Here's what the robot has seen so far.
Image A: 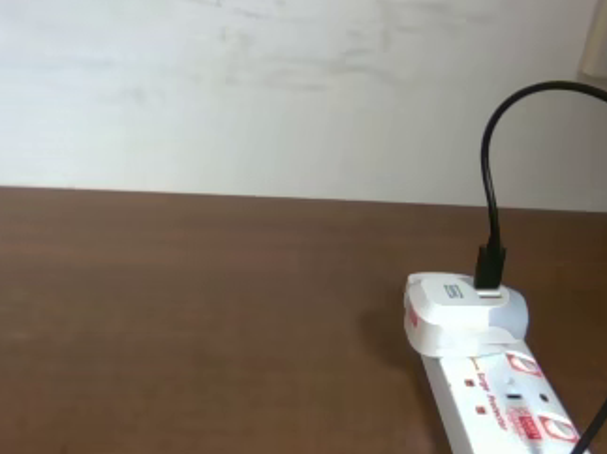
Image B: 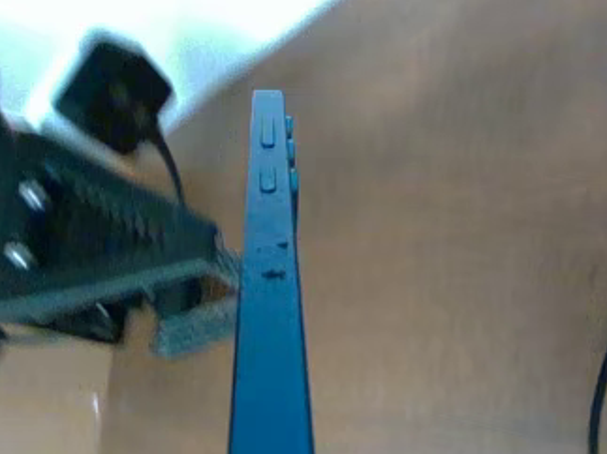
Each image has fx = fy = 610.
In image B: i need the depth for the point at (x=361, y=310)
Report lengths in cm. 46.2 cm
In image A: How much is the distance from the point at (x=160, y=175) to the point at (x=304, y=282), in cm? 21.5 cm
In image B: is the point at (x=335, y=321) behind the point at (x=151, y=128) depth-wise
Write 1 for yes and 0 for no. 1
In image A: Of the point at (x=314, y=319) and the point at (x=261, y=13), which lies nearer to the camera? the point at (x=314, y=319)
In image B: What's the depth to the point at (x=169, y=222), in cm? 20.0 cm
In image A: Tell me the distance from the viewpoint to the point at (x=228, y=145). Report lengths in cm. 60.2 cm
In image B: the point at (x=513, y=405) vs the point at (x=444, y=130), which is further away the point at (x=444, y=130)
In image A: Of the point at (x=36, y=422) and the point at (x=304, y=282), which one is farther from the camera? the point at (x=304, y=282)
